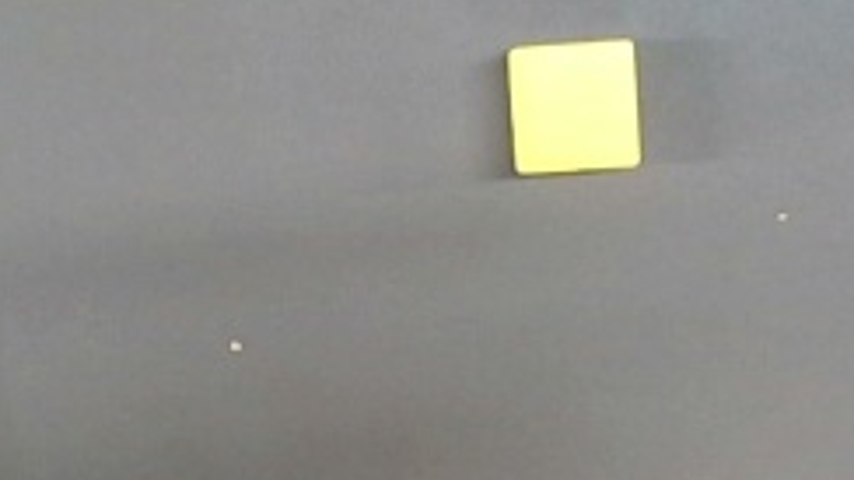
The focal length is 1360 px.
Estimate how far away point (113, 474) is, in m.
0.621
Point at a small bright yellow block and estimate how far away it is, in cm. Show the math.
Location: (572, 89)
Opposite edges: (571, 45), (579, 171)
Size in the image = sqrt((579 - 571)^2 + (171 - 45)^2) = 126 px
Real size ≈ 4.9 cm
Depth = focal length * real size / size in the image = 1360 * 4.9 / 126 = 52.9 cm
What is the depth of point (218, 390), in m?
0.611
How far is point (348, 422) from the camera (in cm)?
61.2
